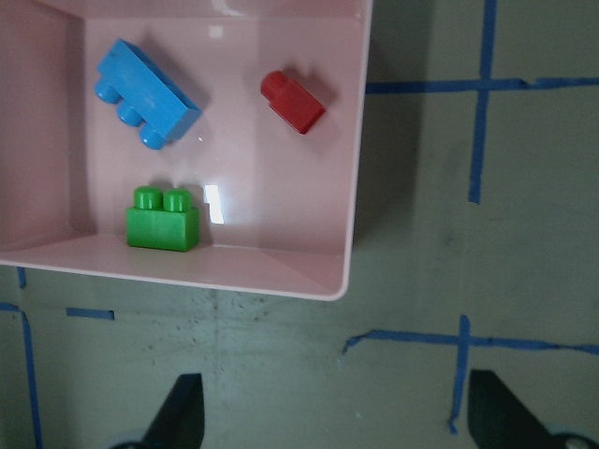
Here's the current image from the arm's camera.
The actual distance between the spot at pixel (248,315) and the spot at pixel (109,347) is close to 17.2 cm.
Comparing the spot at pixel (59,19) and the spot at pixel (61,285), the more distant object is the spot at pixel (61,285).
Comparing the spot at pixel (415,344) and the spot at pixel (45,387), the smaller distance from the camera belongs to the spot at pixel (415,344).
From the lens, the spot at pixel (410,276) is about 41.9 cm away.
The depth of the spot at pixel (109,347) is 49.4 cm.
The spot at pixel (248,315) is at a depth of 45.6 cm.
